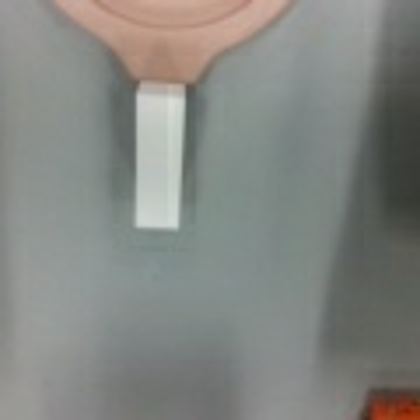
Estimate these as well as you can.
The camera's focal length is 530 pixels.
Do you know how wide the white stub handle at 162,106 is? [centimeters]

1.7 cm

